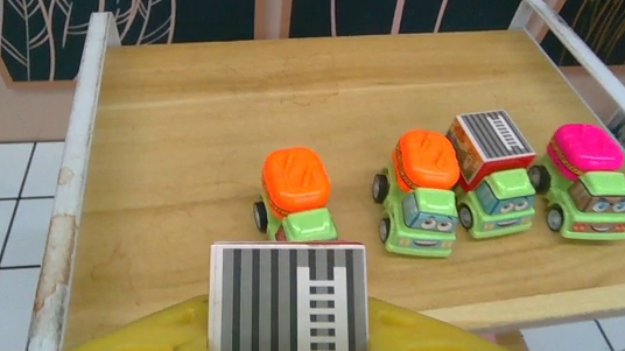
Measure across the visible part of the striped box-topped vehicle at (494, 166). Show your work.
Real size ≈ 5.7 cm
Edge pixels: (487, 110), (503, 234)
Size in pixels = √((503 - 487)² + (234 - 110)²) = 125 px
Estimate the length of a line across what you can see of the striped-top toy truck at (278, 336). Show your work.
Real size ≈ 2.6 cm
Edge pixels: (208, 336), (367, 336)
Size in pixels = 367 - 208 = 159 px
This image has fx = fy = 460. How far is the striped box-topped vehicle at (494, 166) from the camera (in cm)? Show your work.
Distance = focal length × real size / size in pixels = 460 × 5.7 / 125 = 21.0 cm
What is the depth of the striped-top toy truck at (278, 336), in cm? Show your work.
Distance = focal length × real size / size in pixels = 460 × 2.6 / 159 = 7.5 cm
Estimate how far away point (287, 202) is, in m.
0.18
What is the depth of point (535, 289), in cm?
19.8
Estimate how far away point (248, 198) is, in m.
0.22
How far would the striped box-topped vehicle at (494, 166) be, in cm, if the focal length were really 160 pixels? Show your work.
Distance = focal length × real size / size in pixels = 160 × 5.7 / 125 = 7.3 cm
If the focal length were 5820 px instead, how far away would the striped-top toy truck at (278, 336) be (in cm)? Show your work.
Distance = focal length × real size / size in pixels = 5820 × 2.6 / 159 = 95.2 cm
